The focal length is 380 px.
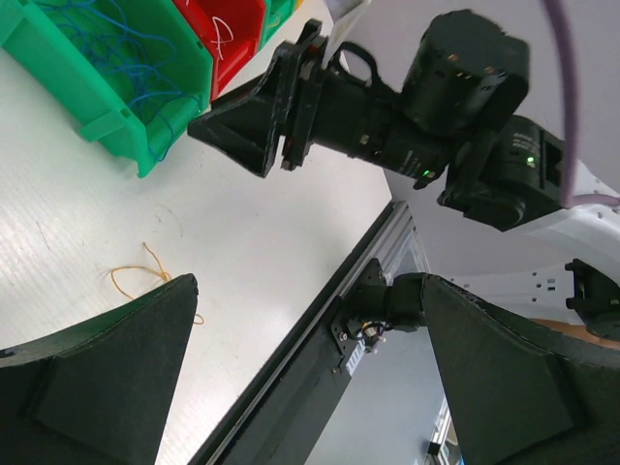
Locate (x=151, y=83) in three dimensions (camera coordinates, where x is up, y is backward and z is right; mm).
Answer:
(158, -386, -165)

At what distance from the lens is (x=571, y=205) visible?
286 millimetres

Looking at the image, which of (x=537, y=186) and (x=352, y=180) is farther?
(x=352, y=180)

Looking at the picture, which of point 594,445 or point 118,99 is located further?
point 118,99

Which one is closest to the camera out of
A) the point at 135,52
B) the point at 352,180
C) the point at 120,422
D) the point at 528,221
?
the point at 120,422

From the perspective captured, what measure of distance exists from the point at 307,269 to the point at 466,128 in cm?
37.0

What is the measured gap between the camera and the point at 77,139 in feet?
1.116

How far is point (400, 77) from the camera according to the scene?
740mm

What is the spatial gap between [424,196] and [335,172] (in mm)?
288

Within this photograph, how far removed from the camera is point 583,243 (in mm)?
321

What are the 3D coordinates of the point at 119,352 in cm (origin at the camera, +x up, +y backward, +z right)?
(-2.7, -9.0, -4.6)

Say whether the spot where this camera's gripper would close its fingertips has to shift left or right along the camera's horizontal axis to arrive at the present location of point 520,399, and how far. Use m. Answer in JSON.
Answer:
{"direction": "right", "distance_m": 0.045}

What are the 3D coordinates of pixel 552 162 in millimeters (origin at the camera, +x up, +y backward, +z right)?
(60, -294, 187)

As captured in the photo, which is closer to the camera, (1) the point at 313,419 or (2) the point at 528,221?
(2) the point at 528,221

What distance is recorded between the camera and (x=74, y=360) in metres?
0.073

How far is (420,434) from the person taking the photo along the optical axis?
0.861 m

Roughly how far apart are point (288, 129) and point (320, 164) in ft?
1.133

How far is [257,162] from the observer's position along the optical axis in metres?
0.310

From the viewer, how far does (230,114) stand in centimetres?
29.3

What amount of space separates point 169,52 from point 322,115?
0.190 metres

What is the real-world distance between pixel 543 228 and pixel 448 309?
23.8 centimetres

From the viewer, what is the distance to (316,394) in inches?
22.69

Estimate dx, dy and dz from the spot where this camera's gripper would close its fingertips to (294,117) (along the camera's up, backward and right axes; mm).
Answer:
(106, -131, -12)

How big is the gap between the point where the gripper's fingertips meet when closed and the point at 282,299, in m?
0.398

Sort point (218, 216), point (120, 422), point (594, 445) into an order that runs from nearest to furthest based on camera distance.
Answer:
1. point (594, 445)
2. point (120, 422)
3. point (218, 216)

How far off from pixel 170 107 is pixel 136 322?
0.300 m

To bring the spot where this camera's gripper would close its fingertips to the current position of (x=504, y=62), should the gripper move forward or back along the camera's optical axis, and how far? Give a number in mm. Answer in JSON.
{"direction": "forward", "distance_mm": 68}
